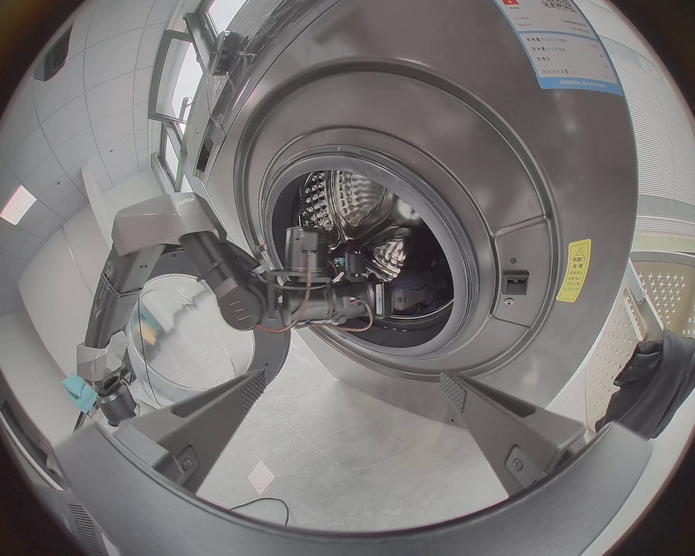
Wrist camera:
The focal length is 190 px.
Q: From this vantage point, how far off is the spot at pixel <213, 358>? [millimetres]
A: 335 millimetres.
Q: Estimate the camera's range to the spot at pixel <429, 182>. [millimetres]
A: 124 millimetres.
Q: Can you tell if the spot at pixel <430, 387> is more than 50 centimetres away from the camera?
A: No.
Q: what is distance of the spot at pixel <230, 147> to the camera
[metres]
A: 0.21 metres.
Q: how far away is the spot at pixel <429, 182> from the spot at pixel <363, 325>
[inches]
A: 12 inches.
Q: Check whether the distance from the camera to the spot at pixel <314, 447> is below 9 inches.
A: No.
